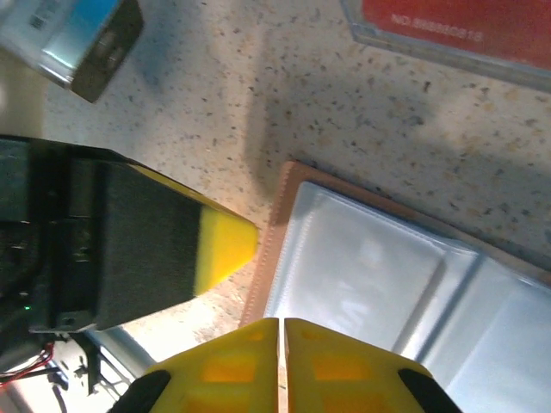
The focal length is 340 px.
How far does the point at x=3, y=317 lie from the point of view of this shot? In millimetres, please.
About 106 mm
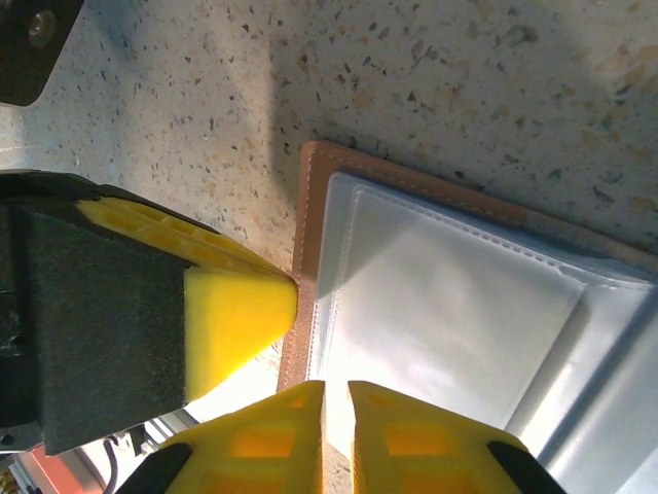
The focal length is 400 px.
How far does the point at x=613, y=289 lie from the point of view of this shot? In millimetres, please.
About 70 mm
